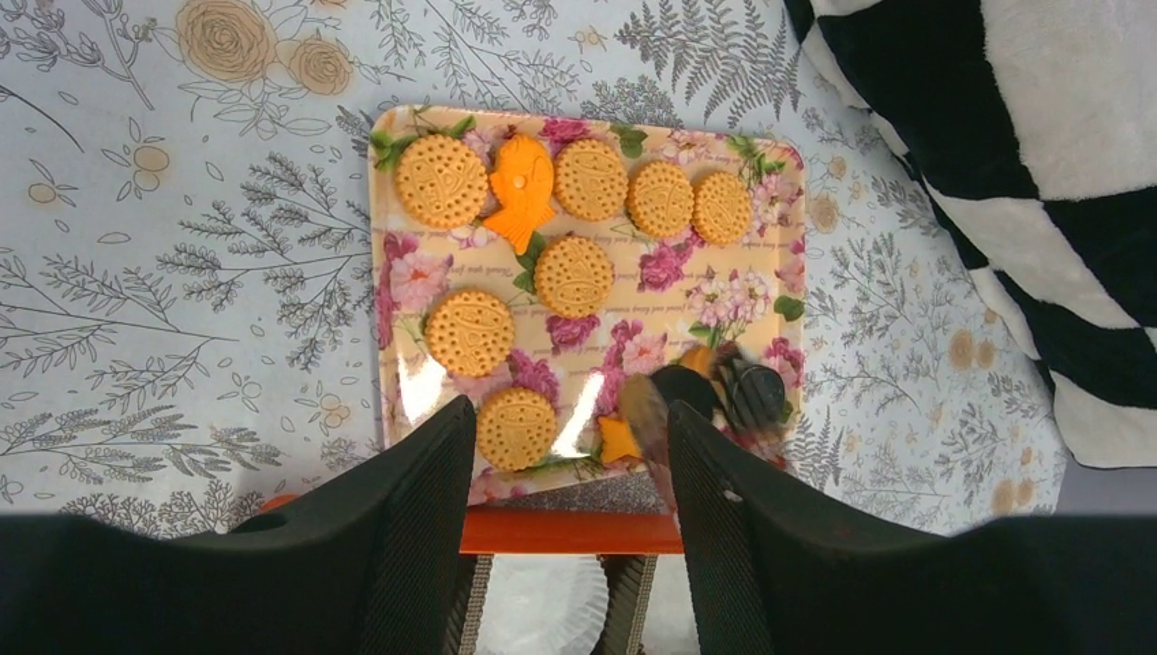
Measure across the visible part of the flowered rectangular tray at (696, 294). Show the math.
Physical size ≈ 21.5 cm
Edge pixels: (586, 120), (586, 479)
Size in the image = 479 − 120 = 359 px
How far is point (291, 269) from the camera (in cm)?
29.0
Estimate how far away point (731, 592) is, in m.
0.09
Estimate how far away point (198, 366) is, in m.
0.28
